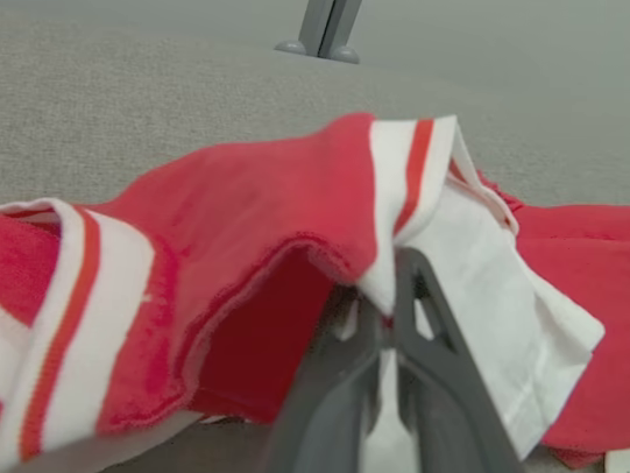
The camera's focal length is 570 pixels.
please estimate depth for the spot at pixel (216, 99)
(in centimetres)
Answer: Its depth is about 31.3 centimetres.
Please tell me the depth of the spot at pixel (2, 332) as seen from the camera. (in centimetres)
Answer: About 13.0 centimetres from the camera.
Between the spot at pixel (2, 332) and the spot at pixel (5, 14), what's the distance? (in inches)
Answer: Roughly 10.6 inches in a straight line.
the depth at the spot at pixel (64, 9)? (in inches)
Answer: 23.8 inches or so.
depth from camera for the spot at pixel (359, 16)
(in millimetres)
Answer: Estimated at 690 millimetres.
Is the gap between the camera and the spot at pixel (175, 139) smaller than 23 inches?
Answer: Yes.
